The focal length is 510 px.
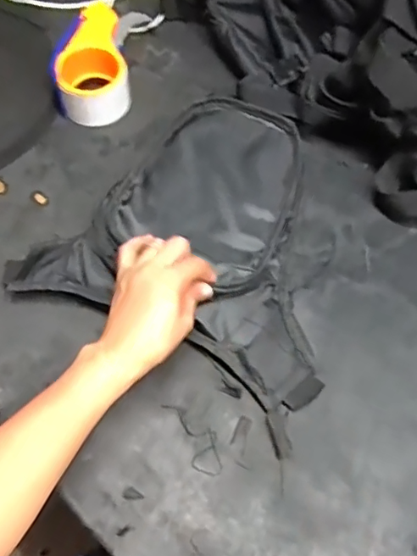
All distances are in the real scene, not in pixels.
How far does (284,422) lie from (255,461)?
42 mm

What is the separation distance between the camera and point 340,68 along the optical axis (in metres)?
0.561

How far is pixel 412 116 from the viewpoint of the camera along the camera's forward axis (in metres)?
0.515

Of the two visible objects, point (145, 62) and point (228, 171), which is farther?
point (145, 62)

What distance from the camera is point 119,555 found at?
381 mm

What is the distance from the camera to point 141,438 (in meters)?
0.432

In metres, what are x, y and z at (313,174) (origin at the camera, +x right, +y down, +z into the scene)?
(0.115, -0.114, 0.579)

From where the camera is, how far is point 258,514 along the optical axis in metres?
0.397

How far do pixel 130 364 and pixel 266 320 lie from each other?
0.464ft

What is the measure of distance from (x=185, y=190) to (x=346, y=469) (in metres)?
0.308

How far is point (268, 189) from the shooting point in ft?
1.780

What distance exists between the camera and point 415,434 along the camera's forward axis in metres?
0.434

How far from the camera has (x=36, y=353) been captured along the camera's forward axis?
47.8 cm

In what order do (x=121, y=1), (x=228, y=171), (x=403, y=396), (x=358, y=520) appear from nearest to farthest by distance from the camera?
(x=358, y=520) < (x=403, y=396) < (x=228, y=171) < (x=121, y=1)

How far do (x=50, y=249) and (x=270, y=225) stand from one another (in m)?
0.224

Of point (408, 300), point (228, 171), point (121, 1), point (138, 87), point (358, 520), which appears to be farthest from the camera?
point (121, 1)

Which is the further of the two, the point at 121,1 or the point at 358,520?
the point at 121,1

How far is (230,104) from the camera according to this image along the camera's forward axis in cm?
58.8

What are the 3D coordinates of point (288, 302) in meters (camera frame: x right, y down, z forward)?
(0.077, 0.024, 0.494)

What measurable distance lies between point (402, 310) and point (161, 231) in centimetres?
24.5

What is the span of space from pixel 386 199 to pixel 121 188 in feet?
0.908

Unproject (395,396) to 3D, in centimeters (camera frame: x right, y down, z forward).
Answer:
(16.6, 10.5, 45.5)

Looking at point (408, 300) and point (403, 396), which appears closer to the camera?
point (403, 396)
